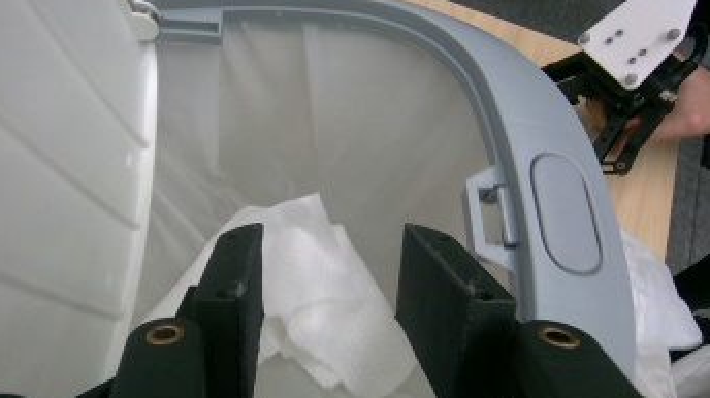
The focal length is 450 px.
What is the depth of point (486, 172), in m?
0.151
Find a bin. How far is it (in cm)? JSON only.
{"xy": [73, 141], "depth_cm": 12.7}
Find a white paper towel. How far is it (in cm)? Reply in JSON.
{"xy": [331, 328], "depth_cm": 20.3}
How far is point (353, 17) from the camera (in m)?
0.177
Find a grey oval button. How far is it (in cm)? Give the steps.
Position in the image: (568, 225)
Endpoints: (552, 155), (578, 272)
Apparent size = √((578 − 552)² + (272 − 155)²) = 120 px
Actual size ≈ 4.0 cm
Distance = focal length × actual size ÷ apparent size = 450 × 4.0 ÷ 120 = 15.0 cm
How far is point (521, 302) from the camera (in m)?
0.135
